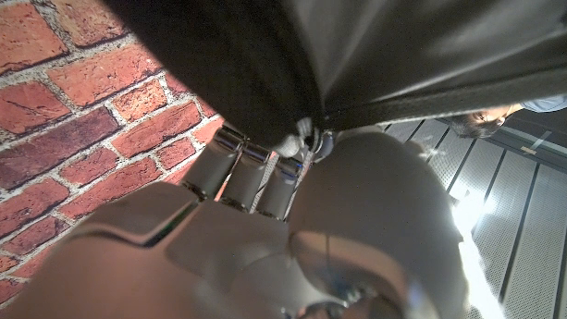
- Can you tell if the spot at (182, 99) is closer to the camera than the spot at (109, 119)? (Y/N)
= N
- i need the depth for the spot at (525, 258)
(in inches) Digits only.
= 40.7
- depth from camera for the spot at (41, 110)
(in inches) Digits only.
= 12.5
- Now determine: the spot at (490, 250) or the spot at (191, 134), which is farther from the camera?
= spot at (490, 250)
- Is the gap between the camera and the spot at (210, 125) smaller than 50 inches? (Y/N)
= Y
